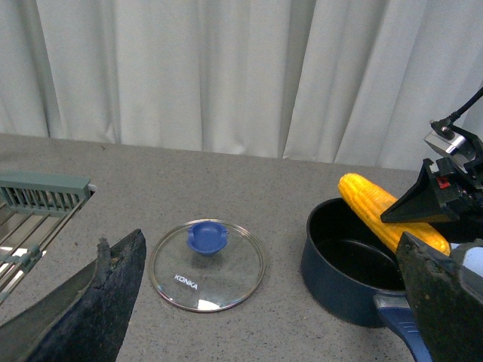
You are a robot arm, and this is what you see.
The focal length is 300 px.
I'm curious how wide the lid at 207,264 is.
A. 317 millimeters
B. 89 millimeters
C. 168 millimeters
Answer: C
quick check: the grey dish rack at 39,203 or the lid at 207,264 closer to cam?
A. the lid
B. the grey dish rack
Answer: A
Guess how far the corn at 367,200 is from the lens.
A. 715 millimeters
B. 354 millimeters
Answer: B
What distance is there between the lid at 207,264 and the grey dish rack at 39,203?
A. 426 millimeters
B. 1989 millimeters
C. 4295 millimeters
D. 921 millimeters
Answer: A
